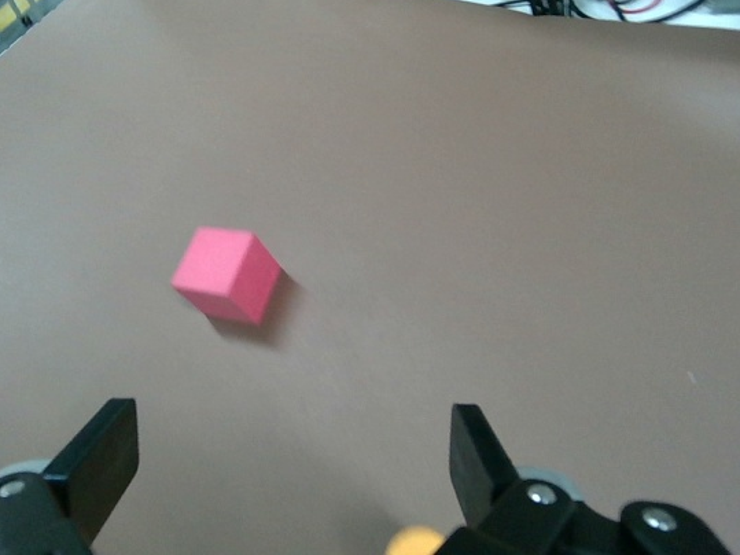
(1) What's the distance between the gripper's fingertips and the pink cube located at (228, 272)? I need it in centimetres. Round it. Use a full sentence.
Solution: Measured from the fingertips, the pink cube located at (228, 272) is 28 centimetres away.
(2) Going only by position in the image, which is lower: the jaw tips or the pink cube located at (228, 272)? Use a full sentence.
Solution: The jaw tips are lower in the image.
